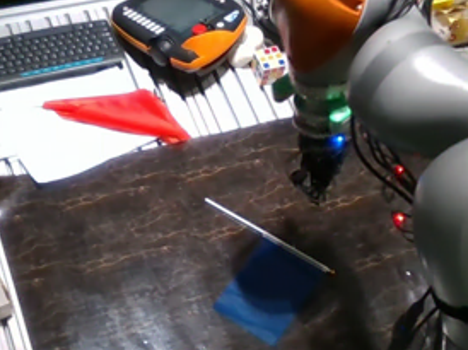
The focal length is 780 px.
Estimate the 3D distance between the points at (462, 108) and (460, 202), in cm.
15.4
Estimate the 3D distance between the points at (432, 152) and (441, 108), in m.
0.060
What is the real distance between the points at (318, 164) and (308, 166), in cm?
2.2
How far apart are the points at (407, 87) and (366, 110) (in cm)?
6.0
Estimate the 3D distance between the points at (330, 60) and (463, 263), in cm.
40.3
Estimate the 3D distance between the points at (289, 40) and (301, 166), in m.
0.246
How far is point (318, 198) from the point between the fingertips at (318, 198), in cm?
2.3
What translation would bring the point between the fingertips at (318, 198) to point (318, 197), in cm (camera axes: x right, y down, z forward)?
-0.4, 0.0, -2.6
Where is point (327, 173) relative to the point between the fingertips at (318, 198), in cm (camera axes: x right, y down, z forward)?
0.6, -3.7, -5.2
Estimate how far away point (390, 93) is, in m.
0.888
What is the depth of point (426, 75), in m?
0.873
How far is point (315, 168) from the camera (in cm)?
125.9
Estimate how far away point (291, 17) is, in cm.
102.2
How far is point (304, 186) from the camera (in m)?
1.265
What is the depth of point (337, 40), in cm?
103.0
